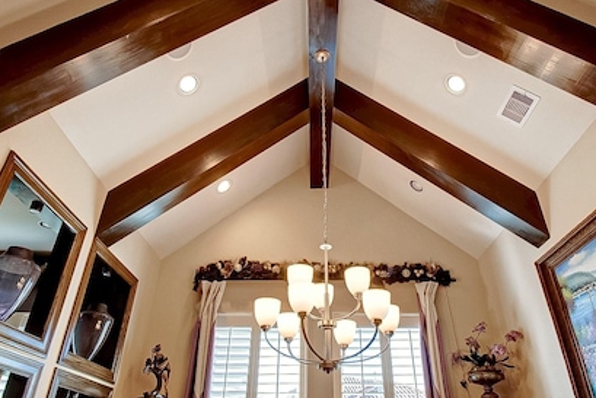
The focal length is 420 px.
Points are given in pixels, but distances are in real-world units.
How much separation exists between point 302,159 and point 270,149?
78 centimetres

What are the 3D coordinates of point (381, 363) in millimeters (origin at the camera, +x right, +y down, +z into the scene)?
(834, 1641, 4197)

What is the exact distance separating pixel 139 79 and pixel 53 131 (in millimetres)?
634

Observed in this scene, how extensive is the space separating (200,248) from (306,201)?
4.39 feet

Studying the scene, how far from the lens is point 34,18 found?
7.55 feet

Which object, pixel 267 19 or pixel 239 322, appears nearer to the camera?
pixel 267 19

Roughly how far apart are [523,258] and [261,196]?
2890mm

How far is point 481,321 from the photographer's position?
4297 millimetres

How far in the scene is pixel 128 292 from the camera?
13.3 ft

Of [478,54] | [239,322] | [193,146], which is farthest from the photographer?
[239,322]

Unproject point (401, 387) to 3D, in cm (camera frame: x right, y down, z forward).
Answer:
(102, 183, 410)

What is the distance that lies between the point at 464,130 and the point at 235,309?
284 cm

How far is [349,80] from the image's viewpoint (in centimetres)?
379

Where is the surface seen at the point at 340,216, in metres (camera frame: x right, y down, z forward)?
(0.50, 0.20, 4.97)

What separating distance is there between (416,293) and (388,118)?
1909 mm

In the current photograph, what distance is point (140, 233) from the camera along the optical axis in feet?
13.9

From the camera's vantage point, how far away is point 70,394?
3.27 meters

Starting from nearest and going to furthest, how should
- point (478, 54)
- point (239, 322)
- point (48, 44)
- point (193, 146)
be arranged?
point (48, 44) < point (478, 54) < point (193, 146) < point (239, 322)

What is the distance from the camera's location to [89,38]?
2.35m

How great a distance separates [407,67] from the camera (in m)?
3.19

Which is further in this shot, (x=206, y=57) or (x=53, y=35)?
(x=206, y=57)

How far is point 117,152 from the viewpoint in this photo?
329 cm

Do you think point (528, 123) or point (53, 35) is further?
point (528, 123)
